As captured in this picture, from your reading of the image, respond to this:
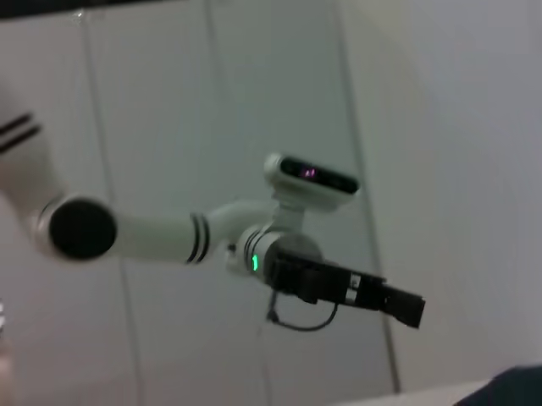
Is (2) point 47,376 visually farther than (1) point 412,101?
Yes

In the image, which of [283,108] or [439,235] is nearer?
[439,235]

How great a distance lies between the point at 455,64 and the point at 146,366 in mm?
1235

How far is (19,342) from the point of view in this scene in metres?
1.606

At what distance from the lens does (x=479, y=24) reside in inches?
33.21

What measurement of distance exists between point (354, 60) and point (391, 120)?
0.973ft

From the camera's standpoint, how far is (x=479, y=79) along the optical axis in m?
0.871

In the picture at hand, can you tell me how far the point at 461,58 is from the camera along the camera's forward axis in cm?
91.7

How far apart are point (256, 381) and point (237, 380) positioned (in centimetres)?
5.7

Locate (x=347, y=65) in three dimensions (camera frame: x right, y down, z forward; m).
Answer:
(0.214, -0.423, 1.560)

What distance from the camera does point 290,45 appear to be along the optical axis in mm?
1583

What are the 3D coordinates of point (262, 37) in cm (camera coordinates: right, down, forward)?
(-4.5, -51.7, 159.0)

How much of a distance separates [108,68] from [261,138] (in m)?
0.529

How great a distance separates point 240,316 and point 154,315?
0.269 meters

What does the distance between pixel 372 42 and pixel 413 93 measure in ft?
0.882

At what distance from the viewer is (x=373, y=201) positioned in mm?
1502

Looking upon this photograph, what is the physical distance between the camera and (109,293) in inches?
63.34

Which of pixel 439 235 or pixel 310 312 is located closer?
pixel 439 235

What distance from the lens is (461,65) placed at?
918 mm

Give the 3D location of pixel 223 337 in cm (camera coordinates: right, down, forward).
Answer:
(-16.6, 41.2, 158.7)

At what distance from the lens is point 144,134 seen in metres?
1.611
